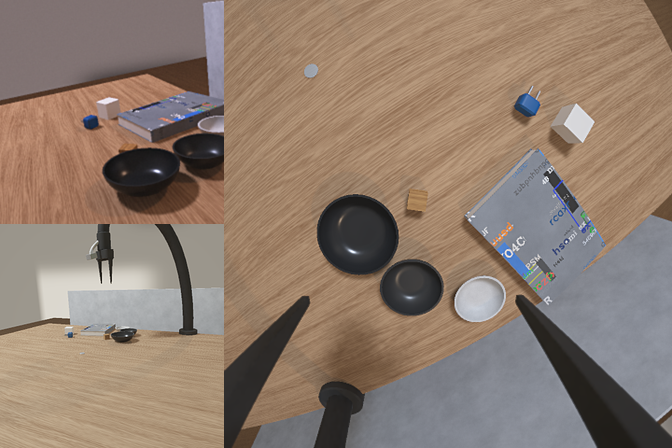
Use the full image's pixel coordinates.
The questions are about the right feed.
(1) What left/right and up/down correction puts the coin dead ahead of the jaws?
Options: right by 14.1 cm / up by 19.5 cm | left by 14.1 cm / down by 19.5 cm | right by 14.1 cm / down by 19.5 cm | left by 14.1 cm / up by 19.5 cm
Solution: left by 14.1 cm / up by 19.5 cm
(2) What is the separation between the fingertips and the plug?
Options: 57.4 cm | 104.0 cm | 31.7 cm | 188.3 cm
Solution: 31.7 cm
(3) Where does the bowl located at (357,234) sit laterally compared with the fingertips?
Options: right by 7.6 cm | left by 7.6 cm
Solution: left by 7.6 cm
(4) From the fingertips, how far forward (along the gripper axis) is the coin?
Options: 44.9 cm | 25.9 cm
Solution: 25.9 cm
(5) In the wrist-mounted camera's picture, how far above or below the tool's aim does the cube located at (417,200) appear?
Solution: Up by 1.1 cm
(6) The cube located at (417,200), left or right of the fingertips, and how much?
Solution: Right by 0.7 cm
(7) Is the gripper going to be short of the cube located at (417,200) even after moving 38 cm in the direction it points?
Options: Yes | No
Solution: No
